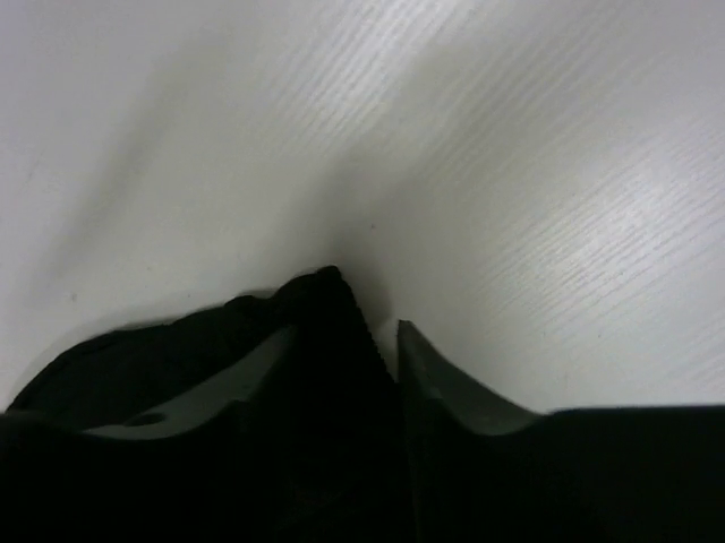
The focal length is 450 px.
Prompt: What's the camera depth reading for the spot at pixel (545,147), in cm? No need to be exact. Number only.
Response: 14

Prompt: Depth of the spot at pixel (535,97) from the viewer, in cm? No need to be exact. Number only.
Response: 13

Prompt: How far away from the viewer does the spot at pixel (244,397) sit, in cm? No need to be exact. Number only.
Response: 8

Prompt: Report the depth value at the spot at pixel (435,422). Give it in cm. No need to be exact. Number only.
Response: 7

